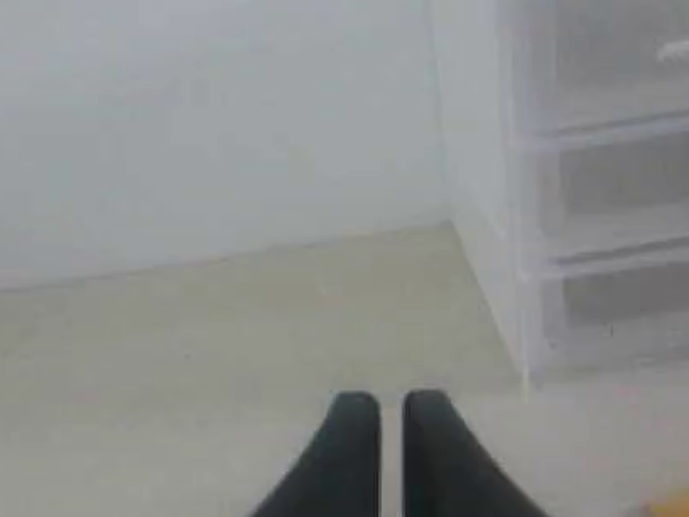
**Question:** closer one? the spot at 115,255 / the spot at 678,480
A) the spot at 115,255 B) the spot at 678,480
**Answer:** B

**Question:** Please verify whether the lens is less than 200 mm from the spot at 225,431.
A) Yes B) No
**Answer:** B

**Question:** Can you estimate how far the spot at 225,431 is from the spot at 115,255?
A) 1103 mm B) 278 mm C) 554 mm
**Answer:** B

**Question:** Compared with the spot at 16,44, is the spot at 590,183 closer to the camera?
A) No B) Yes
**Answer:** B

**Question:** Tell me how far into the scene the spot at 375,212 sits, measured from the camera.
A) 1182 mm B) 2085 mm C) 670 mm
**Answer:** C

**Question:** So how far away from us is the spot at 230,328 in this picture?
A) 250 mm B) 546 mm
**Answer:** B

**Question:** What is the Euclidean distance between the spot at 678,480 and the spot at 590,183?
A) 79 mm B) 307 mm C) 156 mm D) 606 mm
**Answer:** C

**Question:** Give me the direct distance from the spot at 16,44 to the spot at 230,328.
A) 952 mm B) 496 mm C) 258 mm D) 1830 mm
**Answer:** C

